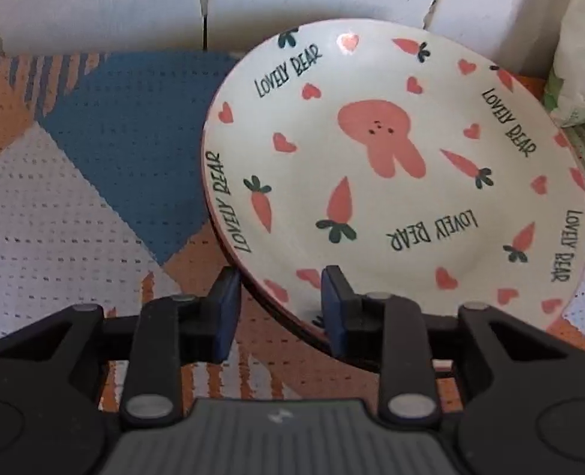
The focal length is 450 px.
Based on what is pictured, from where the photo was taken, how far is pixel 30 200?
0.215m

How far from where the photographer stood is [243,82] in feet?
0.694

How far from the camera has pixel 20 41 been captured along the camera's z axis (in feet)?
0.808

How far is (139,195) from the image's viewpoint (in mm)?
228

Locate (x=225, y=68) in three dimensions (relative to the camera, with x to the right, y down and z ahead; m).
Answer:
(-0.042, -0.106, 0.267)

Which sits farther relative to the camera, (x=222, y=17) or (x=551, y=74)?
(x=551, y=74)

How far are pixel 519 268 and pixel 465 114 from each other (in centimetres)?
10.2

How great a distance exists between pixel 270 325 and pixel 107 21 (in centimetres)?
21.4

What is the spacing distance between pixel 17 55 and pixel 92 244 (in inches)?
6.57

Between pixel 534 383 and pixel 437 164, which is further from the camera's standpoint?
pixel 437 164

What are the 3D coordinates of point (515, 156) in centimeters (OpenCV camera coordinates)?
(13.2, -4.3, 23.7)

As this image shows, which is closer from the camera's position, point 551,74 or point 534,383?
point 534,383

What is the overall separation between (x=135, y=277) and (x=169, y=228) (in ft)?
0.103

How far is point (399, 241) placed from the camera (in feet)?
0.687

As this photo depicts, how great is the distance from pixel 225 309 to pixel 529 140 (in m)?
0.212

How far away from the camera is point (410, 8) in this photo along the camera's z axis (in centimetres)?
26.6

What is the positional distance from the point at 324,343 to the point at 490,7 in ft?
0.861

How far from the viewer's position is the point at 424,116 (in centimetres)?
24.8

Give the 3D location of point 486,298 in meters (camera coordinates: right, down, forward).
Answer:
(0.091, 0.031, 0.196)

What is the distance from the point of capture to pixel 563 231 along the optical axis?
205mm

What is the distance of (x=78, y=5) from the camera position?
0.762 feet

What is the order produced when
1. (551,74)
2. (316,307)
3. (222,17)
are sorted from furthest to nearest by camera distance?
(551,74)
(222,17)
(316,307)

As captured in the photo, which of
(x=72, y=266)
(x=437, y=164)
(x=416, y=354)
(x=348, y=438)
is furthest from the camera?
(x=437, y=164)
